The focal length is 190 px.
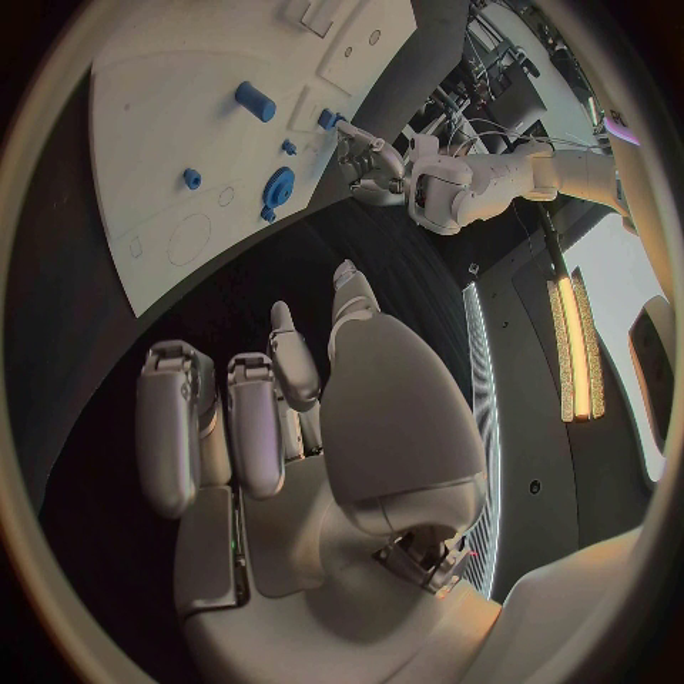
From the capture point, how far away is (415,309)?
121.6cm

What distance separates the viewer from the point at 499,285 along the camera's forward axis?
176.0 centimetres

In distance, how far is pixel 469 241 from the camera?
6.815 ft

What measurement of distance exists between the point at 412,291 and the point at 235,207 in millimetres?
1279

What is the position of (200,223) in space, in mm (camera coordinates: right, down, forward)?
(-164, -115, 178)

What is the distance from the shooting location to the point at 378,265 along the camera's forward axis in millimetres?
1107

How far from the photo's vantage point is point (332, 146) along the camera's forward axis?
11.70 inches

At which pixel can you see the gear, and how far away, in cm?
[278, 187], 25.1 cm

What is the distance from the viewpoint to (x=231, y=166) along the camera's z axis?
15.8cm

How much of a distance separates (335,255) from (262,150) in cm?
70.9

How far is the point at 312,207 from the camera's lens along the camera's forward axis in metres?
0.46

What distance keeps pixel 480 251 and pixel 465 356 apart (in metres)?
1.41

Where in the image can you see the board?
(185,116)

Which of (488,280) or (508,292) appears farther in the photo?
(488,280)

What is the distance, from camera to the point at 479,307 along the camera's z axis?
1912 millimetres

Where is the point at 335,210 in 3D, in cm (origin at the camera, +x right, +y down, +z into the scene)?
(-0.9, -63.3, 104.5)

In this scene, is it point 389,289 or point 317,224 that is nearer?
point 317,224

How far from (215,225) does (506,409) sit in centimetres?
173.6

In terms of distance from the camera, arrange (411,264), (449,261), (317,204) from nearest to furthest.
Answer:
(317,204)
(411,264)
(449,261)
